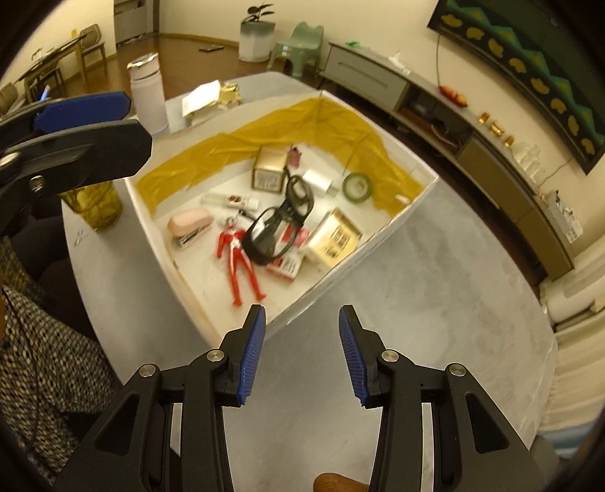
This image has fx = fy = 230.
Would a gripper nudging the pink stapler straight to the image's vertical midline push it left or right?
Right.
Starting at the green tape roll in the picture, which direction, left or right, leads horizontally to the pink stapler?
Left.
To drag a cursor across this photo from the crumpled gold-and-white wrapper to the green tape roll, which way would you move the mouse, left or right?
Right.
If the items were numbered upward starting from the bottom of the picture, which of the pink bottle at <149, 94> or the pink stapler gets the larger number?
The pink bottle.
